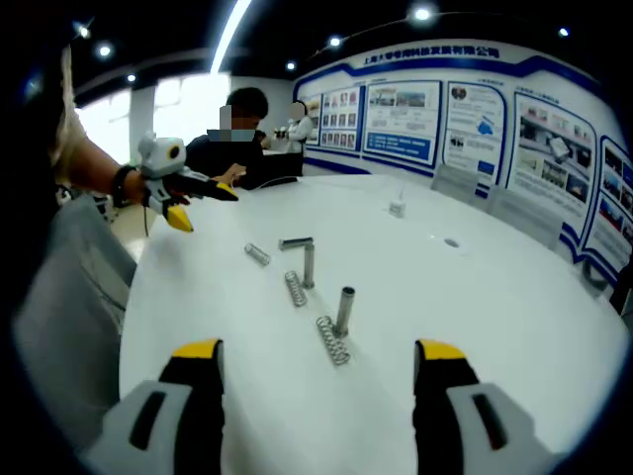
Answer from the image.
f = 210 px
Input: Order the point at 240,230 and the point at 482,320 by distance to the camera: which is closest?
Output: That would be the point at 482,320.
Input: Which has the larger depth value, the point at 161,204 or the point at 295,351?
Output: I think the point at 161,204.
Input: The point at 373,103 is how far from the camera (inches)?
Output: Depth: 91.7 inches.
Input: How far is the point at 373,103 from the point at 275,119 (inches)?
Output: Around 106.5 inches.
